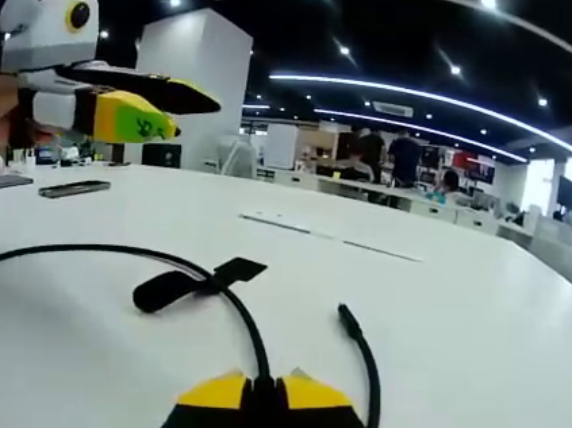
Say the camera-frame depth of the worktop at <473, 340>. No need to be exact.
0.17 meters.
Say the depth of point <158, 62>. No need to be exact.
2.74 meters.
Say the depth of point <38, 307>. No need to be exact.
0.13 meters.
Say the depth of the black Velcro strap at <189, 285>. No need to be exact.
0.17 meters.
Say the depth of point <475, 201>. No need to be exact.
2.66 meters.
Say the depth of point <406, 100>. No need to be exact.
5.28 meters.
